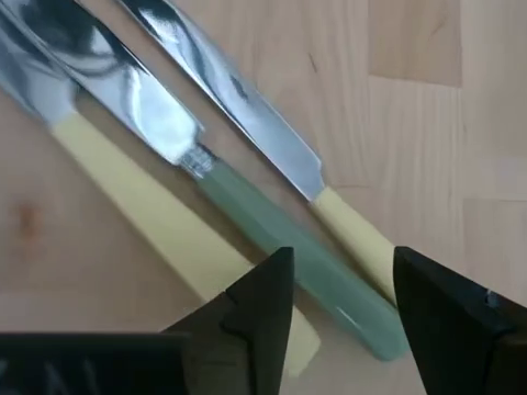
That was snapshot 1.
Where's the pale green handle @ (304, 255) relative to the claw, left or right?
left
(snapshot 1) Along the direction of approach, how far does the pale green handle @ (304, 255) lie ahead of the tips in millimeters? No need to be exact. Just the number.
12
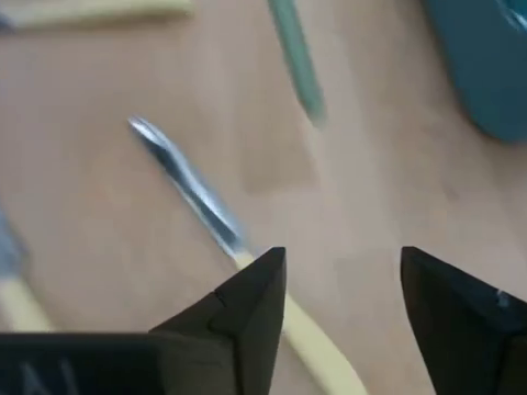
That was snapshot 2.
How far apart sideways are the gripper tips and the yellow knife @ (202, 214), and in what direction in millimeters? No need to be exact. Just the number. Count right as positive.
-72
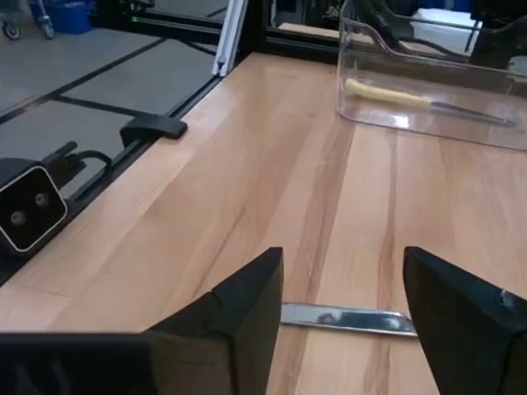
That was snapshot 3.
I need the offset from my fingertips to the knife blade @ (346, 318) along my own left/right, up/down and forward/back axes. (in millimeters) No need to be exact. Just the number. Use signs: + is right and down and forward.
(12, 84, 76)
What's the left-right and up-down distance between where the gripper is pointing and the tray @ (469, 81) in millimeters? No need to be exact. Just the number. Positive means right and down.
(147, -42)
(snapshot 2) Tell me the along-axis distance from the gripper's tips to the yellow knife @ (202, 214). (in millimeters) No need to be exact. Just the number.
93
